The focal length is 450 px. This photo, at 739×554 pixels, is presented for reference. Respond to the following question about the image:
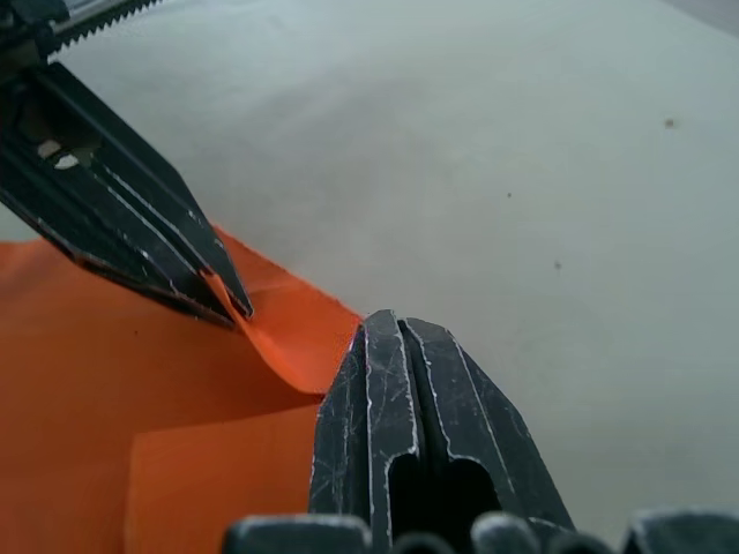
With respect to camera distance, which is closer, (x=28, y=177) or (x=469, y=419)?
(x=469, y=419)

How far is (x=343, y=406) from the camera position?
0.067 meters

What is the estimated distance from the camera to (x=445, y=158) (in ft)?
0.506

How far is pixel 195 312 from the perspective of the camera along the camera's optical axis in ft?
0.369

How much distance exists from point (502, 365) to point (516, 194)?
0.060 m

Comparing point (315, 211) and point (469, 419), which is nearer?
point (469, 419)

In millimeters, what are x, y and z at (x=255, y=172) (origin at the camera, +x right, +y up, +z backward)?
(-39, 35, -156)

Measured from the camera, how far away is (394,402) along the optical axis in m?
0.064

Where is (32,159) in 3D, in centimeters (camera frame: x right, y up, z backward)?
(-7.7, 2.6, -10.2)

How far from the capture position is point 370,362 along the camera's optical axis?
2.82 inches

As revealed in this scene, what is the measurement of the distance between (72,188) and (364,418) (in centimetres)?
8.7

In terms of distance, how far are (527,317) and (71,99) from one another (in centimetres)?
12.4

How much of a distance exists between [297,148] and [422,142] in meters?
0.044

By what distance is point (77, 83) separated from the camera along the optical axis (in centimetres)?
10.8

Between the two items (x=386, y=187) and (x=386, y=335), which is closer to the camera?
(x=386, y=335)

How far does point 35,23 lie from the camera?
10.1cm

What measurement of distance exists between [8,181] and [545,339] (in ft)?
0.427

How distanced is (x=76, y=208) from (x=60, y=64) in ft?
0.118

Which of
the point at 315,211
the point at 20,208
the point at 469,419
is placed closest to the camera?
the point at 469,419

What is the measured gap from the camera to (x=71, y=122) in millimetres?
106

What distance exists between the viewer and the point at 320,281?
0.132m

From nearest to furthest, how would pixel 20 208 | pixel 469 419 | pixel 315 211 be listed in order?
pixel 469 419, pixel 20 208, pixel 315 211

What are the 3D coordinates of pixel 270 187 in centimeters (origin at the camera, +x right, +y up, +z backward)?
(-3.3, 2.9, -15.1)
